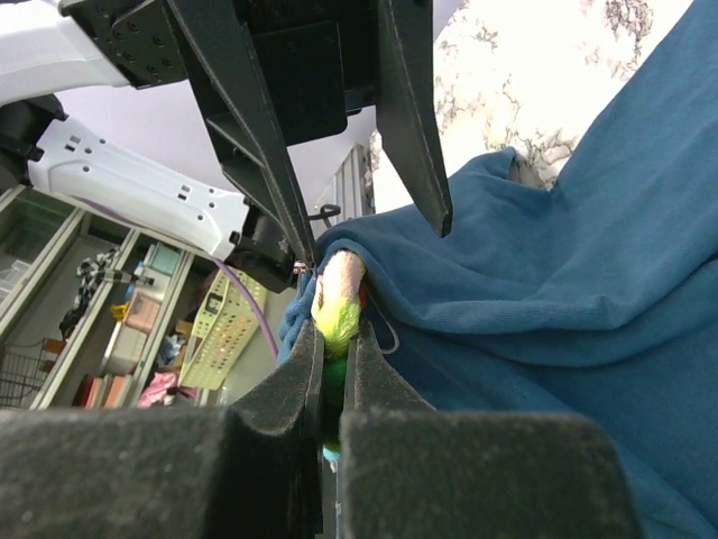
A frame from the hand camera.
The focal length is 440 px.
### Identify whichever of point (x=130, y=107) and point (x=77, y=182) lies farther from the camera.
point (x=130, y=107)

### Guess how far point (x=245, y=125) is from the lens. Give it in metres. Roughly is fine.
around 0.14m

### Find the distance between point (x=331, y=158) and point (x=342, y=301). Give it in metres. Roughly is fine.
around 0.68m

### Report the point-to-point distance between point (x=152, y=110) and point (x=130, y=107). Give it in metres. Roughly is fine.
around 0.03m

